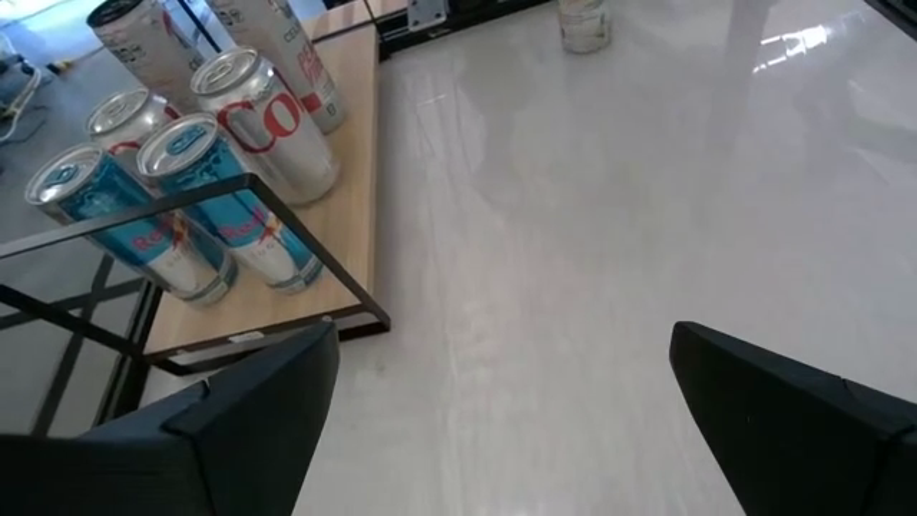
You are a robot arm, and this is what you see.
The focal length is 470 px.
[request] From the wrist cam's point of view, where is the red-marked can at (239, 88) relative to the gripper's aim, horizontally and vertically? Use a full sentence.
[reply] Aligning the claw with the red-marked can at (239, 88) in the end effector's frame takes 17.1 centimetres to the left and 6.0 centimetres up.
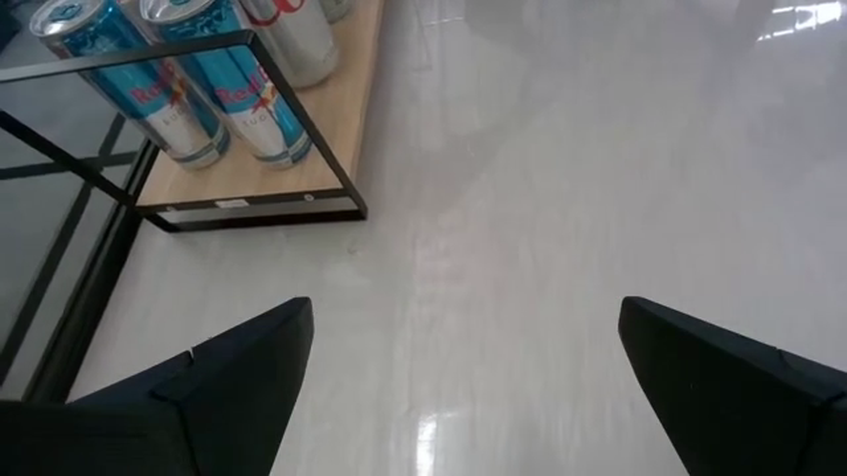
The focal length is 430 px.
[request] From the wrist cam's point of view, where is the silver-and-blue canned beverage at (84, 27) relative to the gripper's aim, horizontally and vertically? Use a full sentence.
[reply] Aligning the claw with the silver-and-blue canned beverage at (84, 27) in the end effector's frame takes 22.6 centimetres to the left and 9.1 centimetres up.
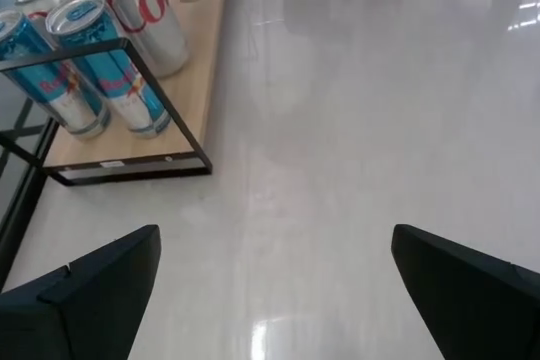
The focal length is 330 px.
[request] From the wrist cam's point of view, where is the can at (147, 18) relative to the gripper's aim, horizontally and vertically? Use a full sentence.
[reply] Aligning the claw with the can at (147, 18) in the end effector's frame takes 11.6 centimetres to the left and 10.2 centimetres up.
